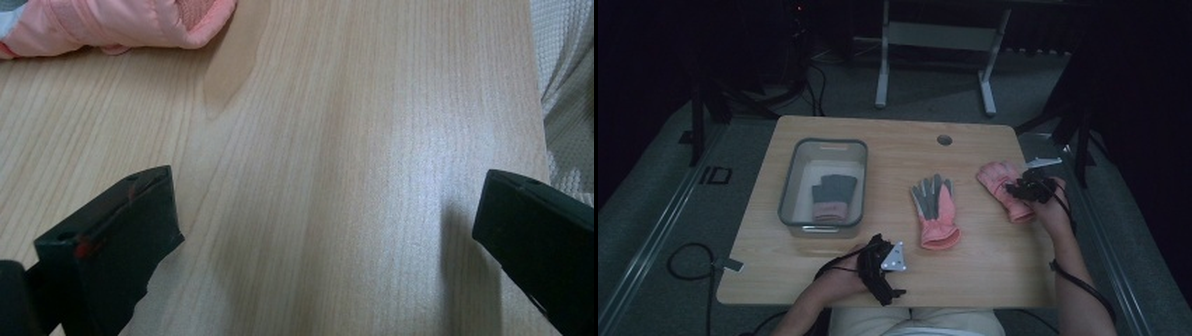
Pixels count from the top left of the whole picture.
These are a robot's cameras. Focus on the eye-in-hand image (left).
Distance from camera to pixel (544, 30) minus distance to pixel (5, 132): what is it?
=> Approximately 2.4 cm.
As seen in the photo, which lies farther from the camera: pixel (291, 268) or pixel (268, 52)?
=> Pixel (268, 52).
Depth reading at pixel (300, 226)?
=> Approximately 10.8 cm.
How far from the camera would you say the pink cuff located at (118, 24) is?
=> Approximately 12.5 cm.
